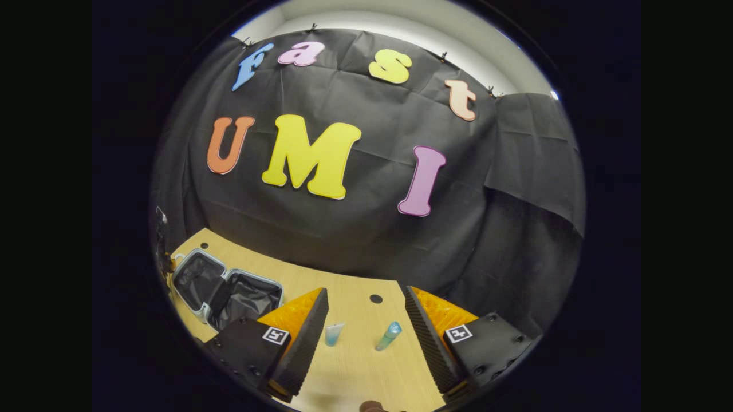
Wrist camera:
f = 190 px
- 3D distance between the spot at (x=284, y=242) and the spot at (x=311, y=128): 57.6 centimetres
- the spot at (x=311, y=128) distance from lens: 65.2 centimetres
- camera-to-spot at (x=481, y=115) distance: 67.7 centimetres
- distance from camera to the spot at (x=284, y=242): 80.4 centimetres
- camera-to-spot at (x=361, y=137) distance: 67.5 centimetres
